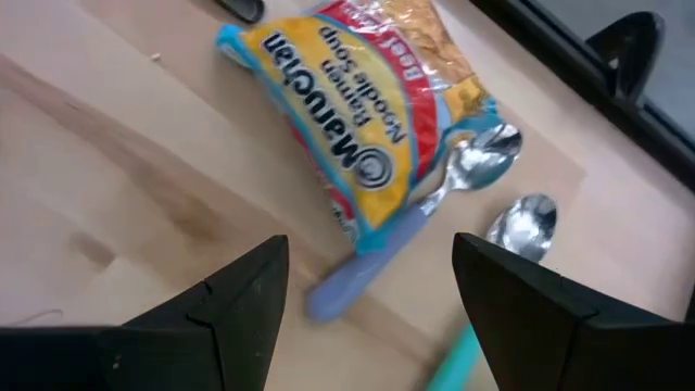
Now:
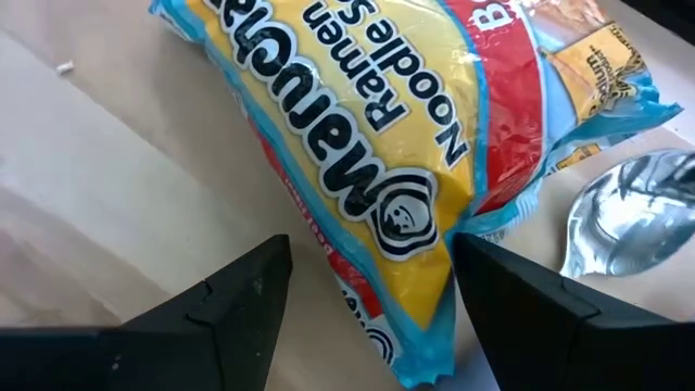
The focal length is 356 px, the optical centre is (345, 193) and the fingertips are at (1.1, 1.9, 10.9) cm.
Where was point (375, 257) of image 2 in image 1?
[353, 189]
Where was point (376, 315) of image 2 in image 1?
[350, 219]
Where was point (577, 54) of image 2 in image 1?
[454, 91]
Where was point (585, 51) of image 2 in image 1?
[458, 90]
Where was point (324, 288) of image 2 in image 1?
[316, 203]
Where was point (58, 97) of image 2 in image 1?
[150, 76]
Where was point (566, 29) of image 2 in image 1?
[448, 79]
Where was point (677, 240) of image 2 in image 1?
[497, 171]
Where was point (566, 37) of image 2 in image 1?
[448, 83]
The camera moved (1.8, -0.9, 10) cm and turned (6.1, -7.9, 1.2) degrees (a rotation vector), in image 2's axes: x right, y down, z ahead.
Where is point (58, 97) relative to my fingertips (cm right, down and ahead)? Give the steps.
Match in image 1: (150, 76)
Lens distortion: small
Without the rotation = (150, 76) rotated by (-6.1, 7.9, -1.2) degrees = (212, 126)
Disparity in x = 212 - 58 = 154 px
Pixels from centre = 212 - 345 = -133 px
Depth = (focal length × move right - pixels from centre × move ahead) / disparity = (356 × 1.8 - (-133) × 10) / 154 = (640.8 - (-1330)) / 154 = 1970.8 / 154 = 12.8 cm
Right of the camera ≈ -10.5 cm
Down from the camera ≈ -3.5 cm
From the fingertips = (right, down, depth) - fingertips = (-10.5, -3.5, 12.8) - (1.1, 1.9, 10.9) = (-11.6, -5.4, 1.9) cm
Between the fingers? no
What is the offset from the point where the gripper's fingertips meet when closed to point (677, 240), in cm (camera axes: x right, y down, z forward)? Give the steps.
Match in image 1: (497, 171)
Lens distortion: small
Without the rotation = (497, 171) rotated by (-6.1, 7.9, -1.2) degrees = (559, 205)
Disparity in x = 559 - 677 = -118 px
Pixels from centre = 559 - 345 = 214 px
Depth = (focal length × move right - pixels from centre × move ahead) / disparity = (356 × 1.8 - 214 × 10) / (-118) = (640.8 - 2140) / (-118) = -1499.2 / (-118) = 12.7 cm
Right of the camera ≈ 12.0 cm
Down from the camera ≈ 1.7 cm
From the fingertips = (right, down, depth) - fingertips = (12.0, 1.7, 12.7) - (1.1, 1.9, 10.9) = (10.9, -0.2, 1.8) cm
Between the fingers? no
